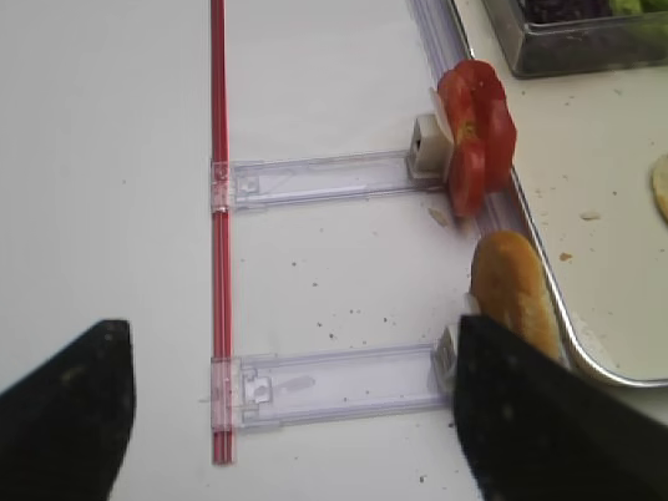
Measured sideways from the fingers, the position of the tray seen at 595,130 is 8.2 in to the right.
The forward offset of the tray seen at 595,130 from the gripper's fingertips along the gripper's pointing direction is 12.0 in.
